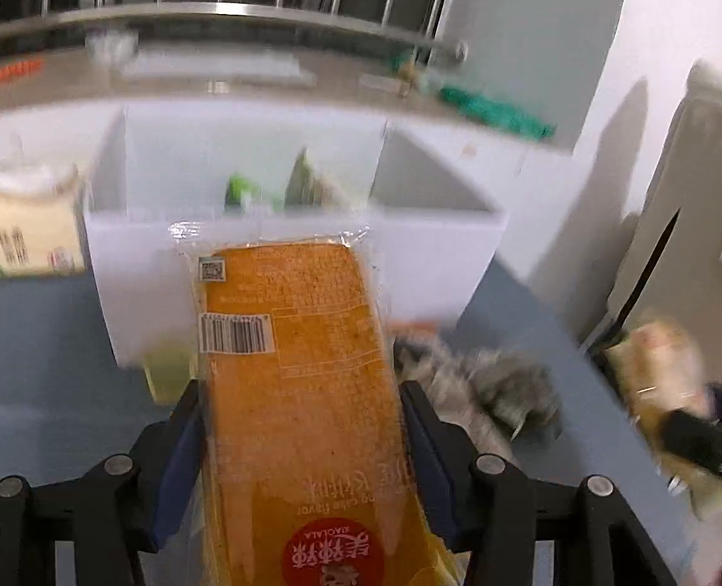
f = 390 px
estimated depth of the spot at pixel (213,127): 339 mm
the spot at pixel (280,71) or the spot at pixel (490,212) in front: The spot at pixel (490,212)
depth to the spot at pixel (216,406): 105 mm
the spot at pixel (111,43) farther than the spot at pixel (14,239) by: 220 mm
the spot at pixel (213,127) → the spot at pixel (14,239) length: 215 mm
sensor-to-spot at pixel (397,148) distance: 401 mm
